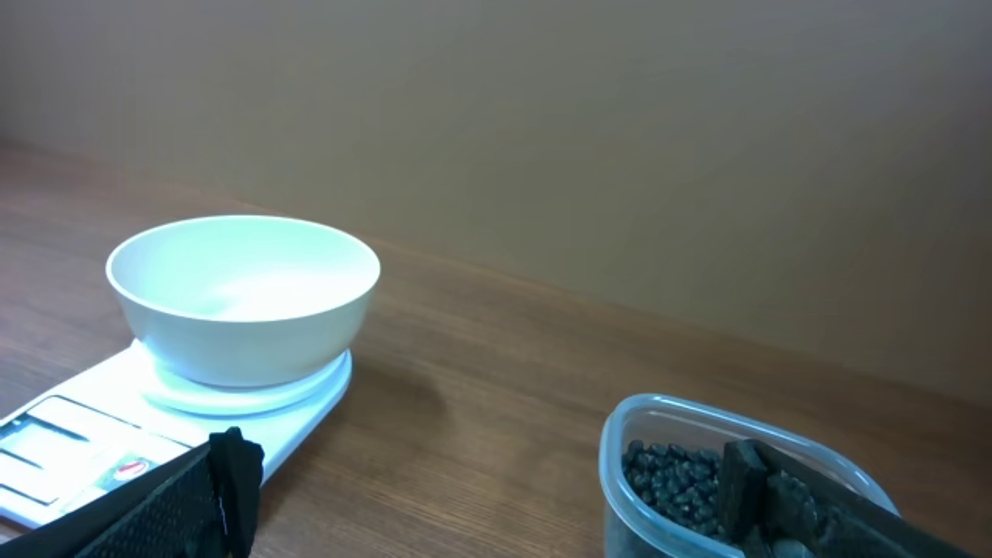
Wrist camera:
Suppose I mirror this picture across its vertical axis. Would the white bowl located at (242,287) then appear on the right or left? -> Right
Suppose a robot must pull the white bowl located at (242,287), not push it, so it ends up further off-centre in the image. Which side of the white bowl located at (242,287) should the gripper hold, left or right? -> Left
